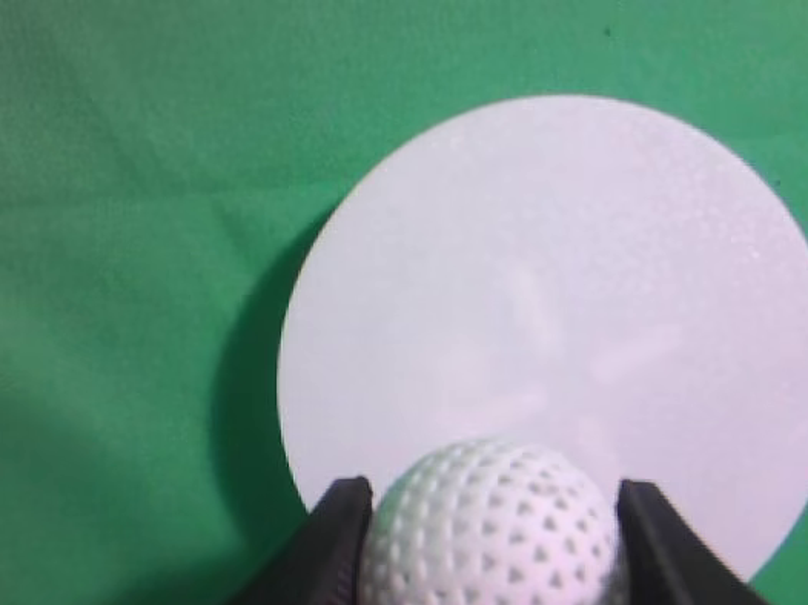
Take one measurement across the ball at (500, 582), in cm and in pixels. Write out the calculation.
Physical size ≈ 3.5 cm
Edges: (360, 582), (627, 582)
Apparent size = 627 − 360 = 267 px
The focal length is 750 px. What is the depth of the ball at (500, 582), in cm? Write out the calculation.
Depth = focal length × physical size / apparent size = 750 × 3.5 / 267 = 9.8 cm
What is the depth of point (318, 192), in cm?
16.8
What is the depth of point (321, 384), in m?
0.155
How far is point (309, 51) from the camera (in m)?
0.166
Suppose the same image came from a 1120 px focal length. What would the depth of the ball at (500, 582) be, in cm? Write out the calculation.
Depth = focal length × physical size / apparent size = 1120 × 3.5 / 267 = 14.7 cm
